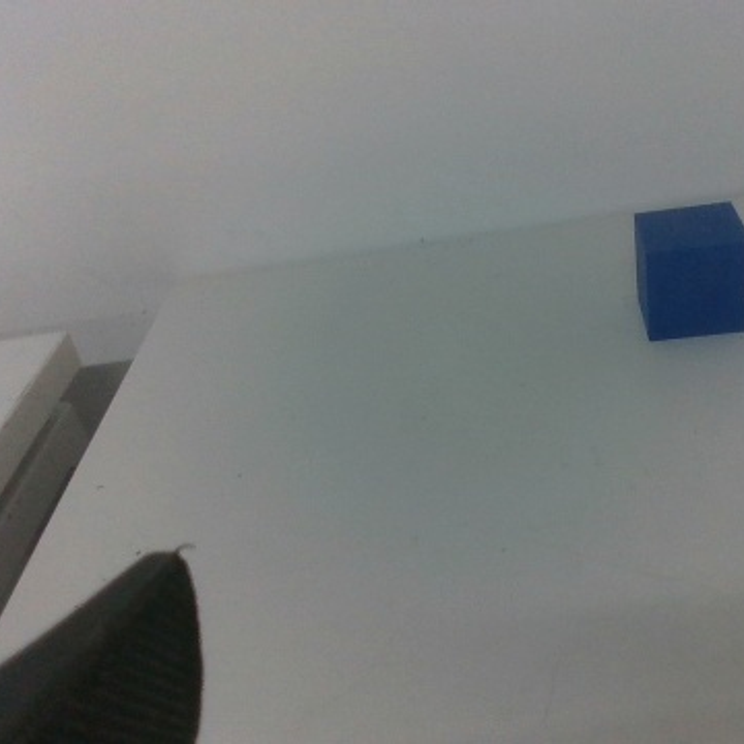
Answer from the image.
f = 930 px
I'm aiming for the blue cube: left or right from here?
Right.
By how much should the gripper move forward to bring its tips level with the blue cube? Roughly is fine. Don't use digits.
Thirty-four centimetres.
